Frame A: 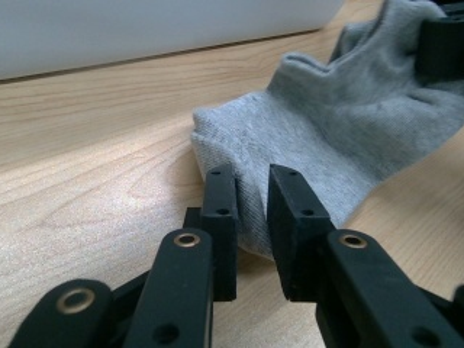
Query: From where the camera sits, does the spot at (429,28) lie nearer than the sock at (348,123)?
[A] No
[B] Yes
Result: B
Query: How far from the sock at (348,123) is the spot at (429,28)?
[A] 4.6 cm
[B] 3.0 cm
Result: A
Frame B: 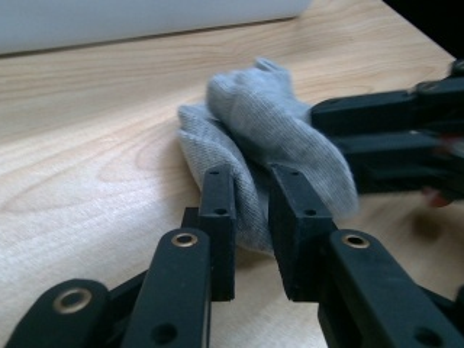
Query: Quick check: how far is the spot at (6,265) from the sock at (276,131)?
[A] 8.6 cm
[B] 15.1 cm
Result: A
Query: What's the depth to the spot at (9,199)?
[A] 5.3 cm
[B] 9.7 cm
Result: B
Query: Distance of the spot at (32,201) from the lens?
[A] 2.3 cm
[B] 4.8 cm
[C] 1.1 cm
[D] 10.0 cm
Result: D
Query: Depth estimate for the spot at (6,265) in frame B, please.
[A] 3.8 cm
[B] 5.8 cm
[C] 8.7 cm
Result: C
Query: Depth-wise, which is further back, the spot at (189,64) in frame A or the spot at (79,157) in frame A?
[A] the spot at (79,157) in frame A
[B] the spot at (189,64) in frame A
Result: B
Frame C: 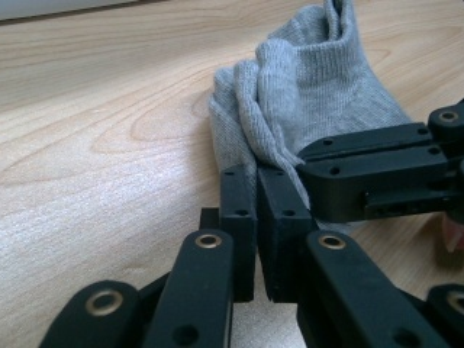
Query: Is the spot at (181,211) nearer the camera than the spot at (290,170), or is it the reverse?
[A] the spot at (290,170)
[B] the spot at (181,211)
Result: A
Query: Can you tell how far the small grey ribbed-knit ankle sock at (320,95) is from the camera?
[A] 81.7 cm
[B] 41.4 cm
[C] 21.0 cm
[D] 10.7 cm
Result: D
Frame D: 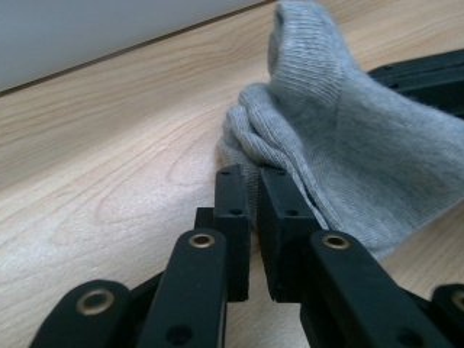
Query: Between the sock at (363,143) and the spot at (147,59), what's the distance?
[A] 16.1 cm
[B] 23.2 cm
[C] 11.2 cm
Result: C
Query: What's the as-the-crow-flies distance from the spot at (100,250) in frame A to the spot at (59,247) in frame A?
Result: 1.3 cm
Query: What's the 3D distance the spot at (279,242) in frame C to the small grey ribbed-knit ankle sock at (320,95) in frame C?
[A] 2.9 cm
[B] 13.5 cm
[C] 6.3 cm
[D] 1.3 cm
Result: C
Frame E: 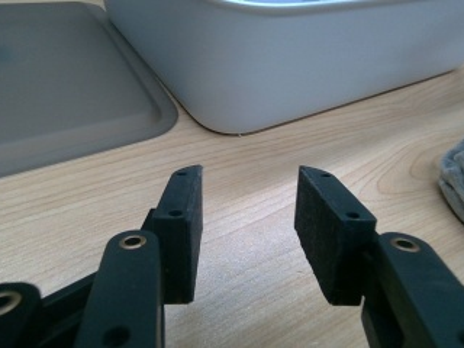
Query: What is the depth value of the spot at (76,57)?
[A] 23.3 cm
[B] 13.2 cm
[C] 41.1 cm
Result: A
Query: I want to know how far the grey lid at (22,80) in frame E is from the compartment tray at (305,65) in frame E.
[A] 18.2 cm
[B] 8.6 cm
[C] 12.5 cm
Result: A
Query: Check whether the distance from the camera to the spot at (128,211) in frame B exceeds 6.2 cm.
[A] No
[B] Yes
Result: B
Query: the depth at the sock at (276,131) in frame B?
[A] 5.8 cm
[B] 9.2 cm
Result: B
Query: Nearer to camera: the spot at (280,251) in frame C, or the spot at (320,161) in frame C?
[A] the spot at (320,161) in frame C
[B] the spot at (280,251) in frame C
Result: B
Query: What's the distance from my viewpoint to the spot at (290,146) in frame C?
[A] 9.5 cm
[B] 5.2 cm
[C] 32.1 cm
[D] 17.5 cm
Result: A
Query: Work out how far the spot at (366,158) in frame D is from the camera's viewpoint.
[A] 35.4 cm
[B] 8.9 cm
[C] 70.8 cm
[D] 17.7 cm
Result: B
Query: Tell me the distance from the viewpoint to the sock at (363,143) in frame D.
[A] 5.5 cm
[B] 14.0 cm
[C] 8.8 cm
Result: C
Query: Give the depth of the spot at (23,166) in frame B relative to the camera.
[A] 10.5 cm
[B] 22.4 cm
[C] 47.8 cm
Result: A
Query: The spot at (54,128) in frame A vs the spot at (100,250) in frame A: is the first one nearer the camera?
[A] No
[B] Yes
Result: A
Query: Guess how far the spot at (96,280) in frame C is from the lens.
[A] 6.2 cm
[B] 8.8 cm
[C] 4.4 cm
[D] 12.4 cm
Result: B
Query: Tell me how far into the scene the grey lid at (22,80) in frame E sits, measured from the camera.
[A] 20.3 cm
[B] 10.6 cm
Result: A
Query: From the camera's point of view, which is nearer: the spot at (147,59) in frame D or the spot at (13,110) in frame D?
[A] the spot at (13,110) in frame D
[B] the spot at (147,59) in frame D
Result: A
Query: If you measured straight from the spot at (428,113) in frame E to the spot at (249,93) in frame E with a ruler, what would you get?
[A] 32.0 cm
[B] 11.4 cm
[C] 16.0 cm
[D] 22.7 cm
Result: C
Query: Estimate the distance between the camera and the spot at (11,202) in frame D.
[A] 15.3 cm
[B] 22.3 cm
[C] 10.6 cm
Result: C
